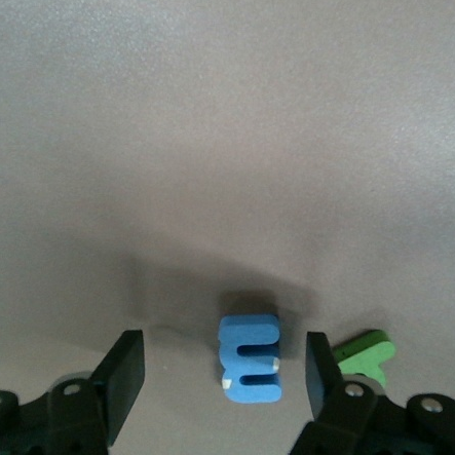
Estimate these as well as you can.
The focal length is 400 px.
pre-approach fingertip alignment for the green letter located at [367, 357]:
5.7 centimetres right, then 0.6 centimetres up.
